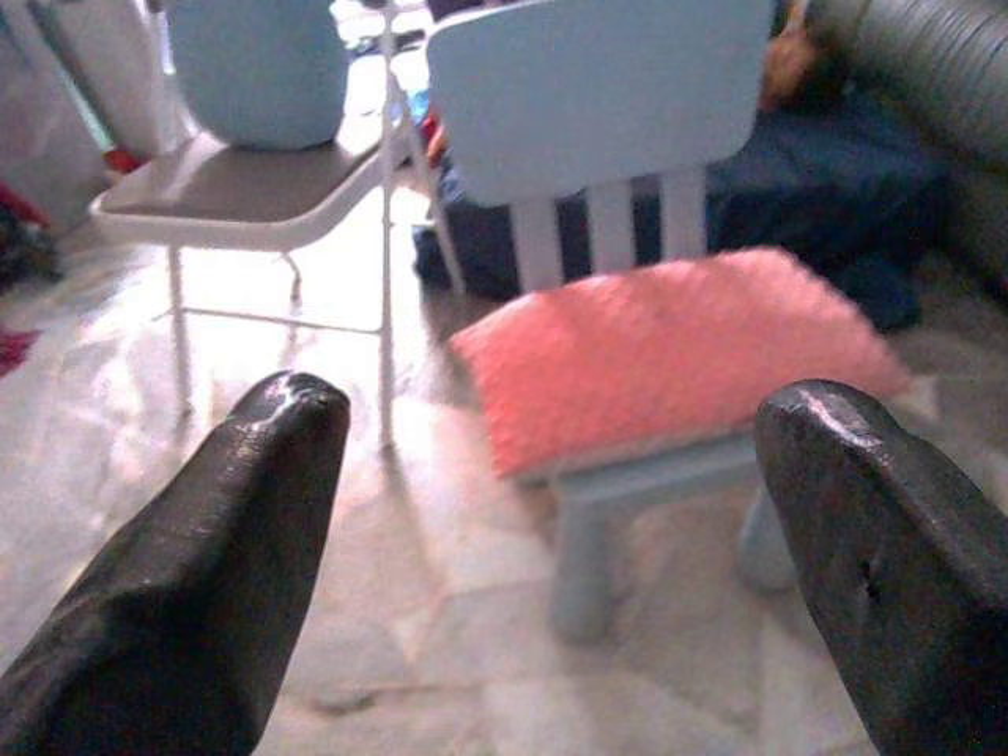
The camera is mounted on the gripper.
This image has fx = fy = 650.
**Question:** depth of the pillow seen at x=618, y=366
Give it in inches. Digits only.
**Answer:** 25.0

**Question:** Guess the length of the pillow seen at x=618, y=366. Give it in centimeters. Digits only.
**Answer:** 41.2

